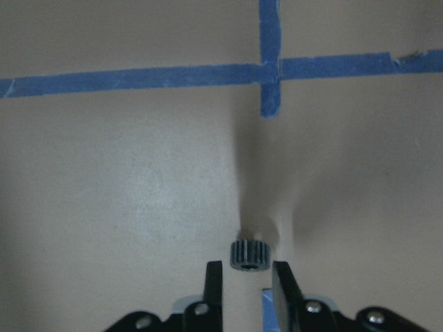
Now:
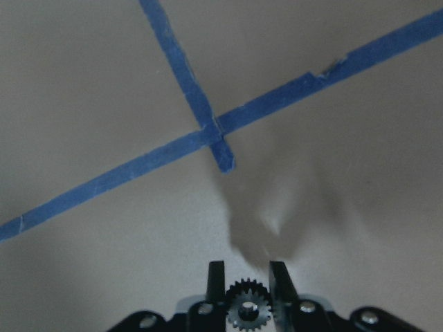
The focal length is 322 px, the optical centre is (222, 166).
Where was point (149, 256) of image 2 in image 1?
[149, 172]
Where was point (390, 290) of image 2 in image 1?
[360, 271]
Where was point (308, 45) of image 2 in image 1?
[400, 26]
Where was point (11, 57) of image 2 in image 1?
out of view
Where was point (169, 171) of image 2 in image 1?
[208, 95]
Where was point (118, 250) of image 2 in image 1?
[117, 155]
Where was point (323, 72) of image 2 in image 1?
[400, 59]
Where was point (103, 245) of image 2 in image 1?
[102, 144]
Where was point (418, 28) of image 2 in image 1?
out of view
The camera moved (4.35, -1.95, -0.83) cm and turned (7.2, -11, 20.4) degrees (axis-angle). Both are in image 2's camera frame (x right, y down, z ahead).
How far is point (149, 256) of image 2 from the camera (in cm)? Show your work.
In image 1: (149, 172)
Lens distortion: small
With the camera's turn undone = (149, 172) rotated by (-7.2, 11, -20.4) degrees = (224, 226)
Parallax in x = 224 − 149 = 75 px
Pixels from centre = 224 − 222 = 2 px
Depth = (focal length × move right − pixels from centre × move ahead) ÷ parallax = (322 × 4.35 − 2 × (-0.83)) ÷ 75 = (1400.7 − (-1.66)) ÷ 75 = 1402.36 ÷ 75 = 18.7 cm
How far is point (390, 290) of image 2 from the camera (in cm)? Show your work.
In image 1: (360, 271)
Lens distortion: small
With the camera's turn undone = (360, 271) rotated by (-7.2, 11, -20.4) degrees = (490, 256)
Parallax in x = 490 − 390 = 100 px
Pixels from centre = 490 − 222 = 268 px
Depth = (focal length × move right − pixels from centre × move ahead) ÷ parallax = (322 × 4.35 − 268 × (-0.83)) ÷ 100 = (1400.7 − (-222.44)) ÷ 100 = 1623.14 ÷ 100 = 16.2 cm
